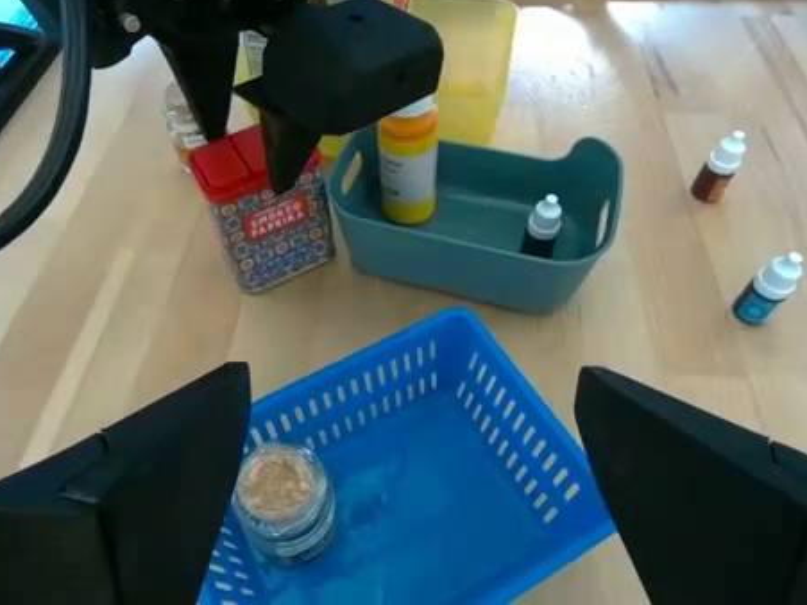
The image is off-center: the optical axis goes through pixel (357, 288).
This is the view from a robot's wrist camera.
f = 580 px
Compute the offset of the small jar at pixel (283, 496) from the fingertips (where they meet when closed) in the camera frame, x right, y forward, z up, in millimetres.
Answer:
(-39, 112, -61)
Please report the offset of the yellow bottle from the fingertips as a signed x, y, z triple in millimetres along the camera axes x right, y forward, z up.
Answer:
(17, 211, 107)
